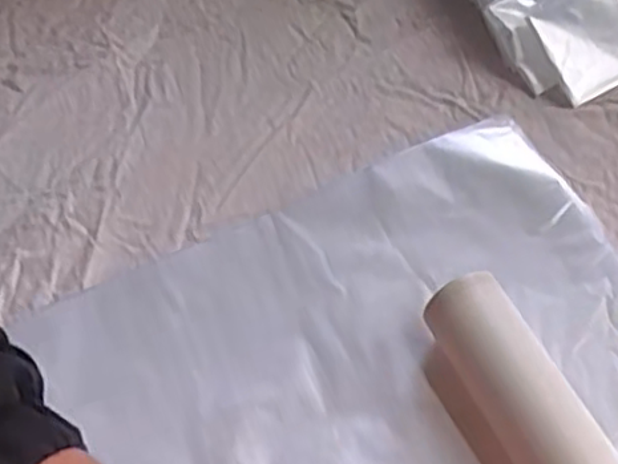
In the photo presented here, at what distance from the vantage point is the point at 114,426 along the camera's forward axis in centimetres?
40.1

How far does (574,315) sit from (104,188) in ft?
0.909

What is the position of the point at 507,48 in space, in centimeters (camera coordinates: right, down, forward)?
(12.3, -11.5, 49.7)

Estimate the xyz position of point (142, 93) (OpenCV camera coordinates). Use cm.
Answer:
(-10.6, -8.9, 54.3)

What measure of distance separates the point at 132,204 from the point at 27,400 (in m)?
0.183

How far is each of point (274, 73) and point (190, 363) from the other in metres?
0.211

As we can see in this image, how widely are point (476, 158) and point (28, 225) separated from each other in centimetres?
25.7

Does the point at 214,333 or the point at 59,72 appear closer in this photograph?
the point at 214,333

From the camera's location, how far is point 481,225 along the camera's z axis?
0.431m

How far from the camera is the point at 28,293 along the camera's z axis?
1.538 feet

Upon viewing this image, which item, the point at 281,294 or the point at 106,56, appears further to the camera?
the point at 106,56

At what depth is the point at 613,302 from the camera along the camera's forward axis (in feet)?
1.284

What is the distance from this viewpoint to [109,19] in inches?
22.90

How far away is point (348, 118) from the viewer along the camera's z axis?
0.502 meters

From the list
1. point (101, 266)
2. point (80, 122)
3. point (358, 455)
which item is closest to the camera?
point (358, 455)

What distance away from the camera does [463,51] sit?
1.714 feet

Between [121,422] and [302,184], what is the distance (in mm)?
161

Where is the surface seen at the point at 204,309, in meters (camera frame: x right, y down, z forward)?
(-0.053, 0.039, 0.430)

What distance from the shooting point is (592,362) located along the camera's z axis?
1.239 ft

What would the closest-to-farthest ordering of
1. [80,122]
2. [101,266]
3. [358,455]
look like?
[358,455] < [101,266] < [80,122]

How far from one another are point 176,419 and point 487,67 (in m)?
0.282

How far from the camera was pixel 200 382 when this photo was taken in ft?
1.338

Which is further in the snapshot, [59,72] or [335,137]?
[59,72]
